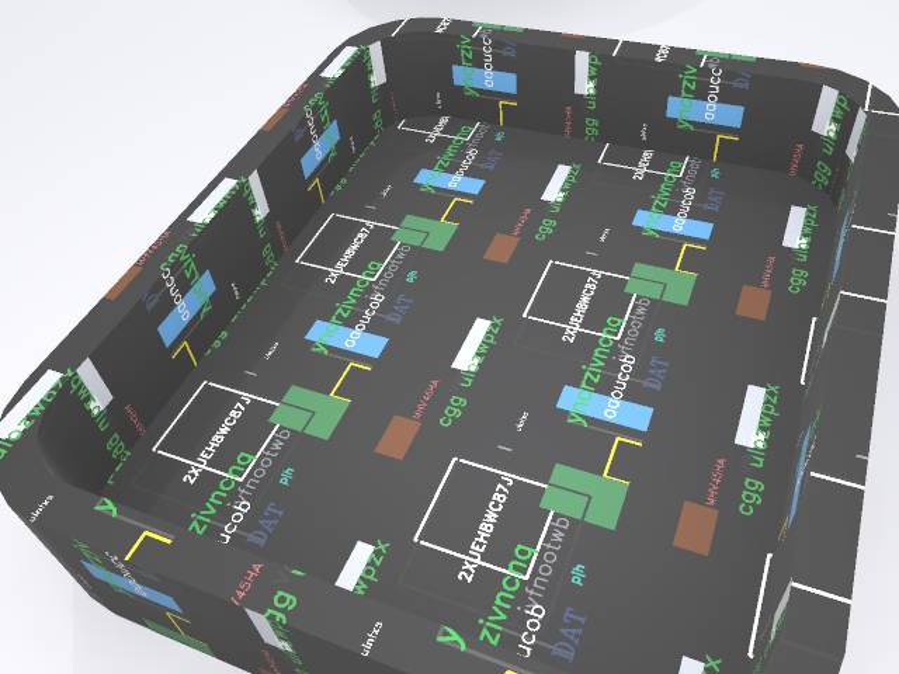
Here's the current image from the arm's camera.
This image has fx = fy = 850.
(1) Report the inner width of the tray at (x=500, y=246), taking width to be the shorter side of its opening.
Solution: 12 cm
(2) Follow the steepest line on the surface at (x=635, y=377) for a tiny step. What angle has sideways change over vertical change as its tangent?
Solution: 90°
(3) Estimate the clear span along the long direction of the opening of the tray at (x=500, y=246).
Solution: 15 cm
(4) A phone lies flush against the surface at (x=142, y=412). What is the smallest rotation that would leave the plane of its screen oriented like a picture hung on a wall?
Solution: 0°
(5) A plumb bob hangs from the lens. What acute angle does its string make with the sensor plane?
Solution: 48°
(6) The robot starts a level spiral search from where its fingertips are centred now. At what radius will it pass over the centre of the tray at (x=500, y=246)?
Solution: 8 cm
